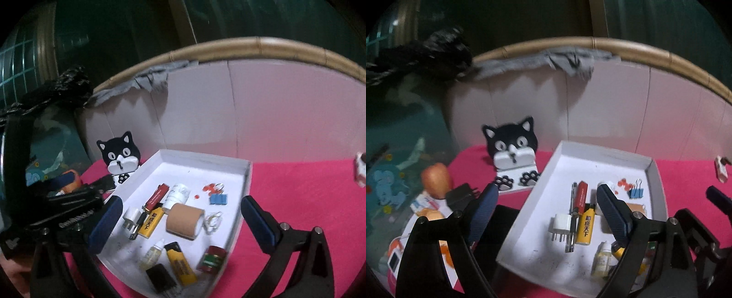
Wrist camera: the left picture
Depth estimate for the yellow lighter at (152,221), please.
a: 74.2 centimetres
b: 41.5 centimetres
c: 13.0 centimetres
d: 23.2 centimetres
-> d: 23.2 centimetres
Pixel (225,222) and the white tray at (206,157): which of them is farther from the lens?
a: pixel (225,222)
b: the white tray at (206,157)
-> b: the white tray at (206,157)
Which has the larger depth value, the black-and-white cat-shaped stand at (120,158) or the blue binder clip at (219,198)?
a: the black-and-white cat-shaped stand
b: the blue binder clip
-> a: the black-and-white cat-shaped stand
